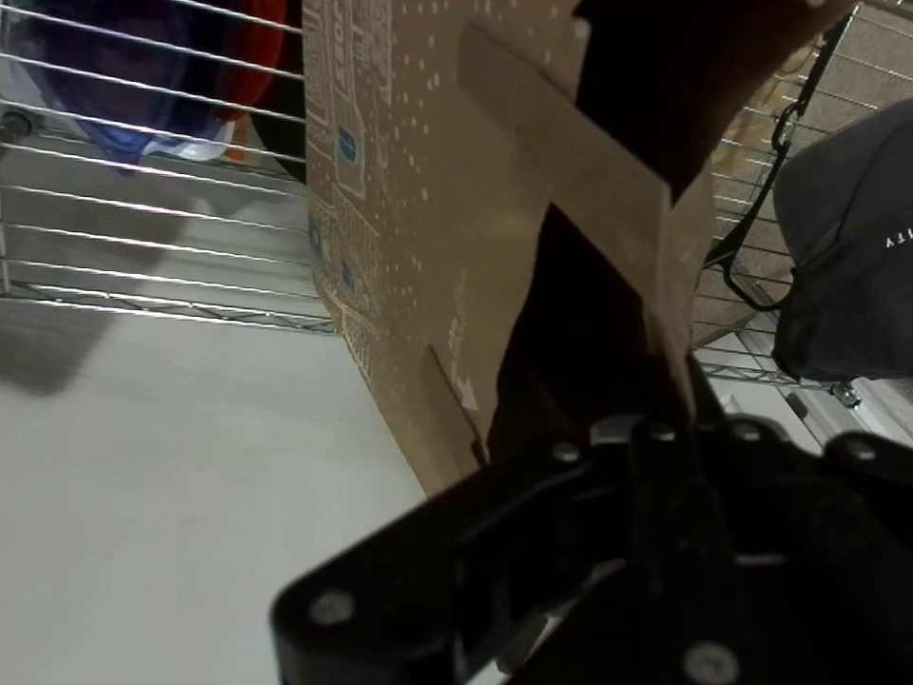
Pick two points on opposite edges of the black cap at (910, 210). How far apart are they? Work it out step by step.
Physical span ≈ 21.7 cm
Endpoints: (909, 376), (911, 99)
Apparent span = √((911 − 909)² + (376 − 99)²) = 277 px
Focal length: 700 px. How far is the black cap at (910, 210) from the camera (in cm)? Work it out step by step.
Depth = focal length × physical span / apparent span = 700 × 21.7 / 277 = 54.8 cm
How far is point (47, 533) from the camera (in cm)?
42.8
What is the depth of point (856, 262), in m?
0.556
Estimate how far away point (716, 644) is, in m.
0.071
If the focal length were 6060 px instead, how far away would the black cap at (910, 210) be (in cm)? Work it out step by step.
Depth = focal length × physical span / apparent span = 6060 × 21.7 / 277 = 474.7 cm
